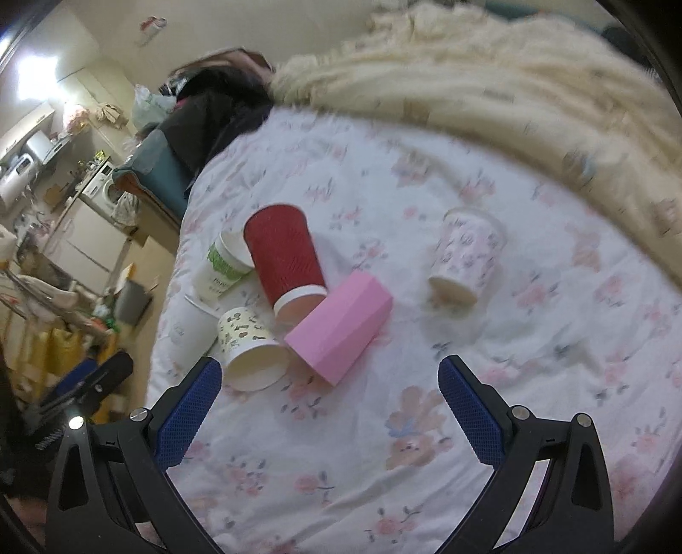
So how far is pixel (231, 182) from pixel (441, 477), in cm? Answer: That's roughly 61.2 centimetres.
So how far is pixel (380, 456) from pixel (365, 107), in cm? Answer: That's roughly 57.1 centimetres.
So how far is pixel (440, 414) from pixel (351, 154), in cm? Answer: That's roughly 41.5 centimetres.
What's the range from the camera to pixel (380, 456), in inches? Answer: About 7.4 inches.
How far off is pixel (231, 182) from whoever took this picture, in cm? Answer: 52.1 centimetres, roughly.
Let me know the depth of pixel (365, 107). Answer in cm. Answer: It's roughly 44.7 centimetres from the lens.
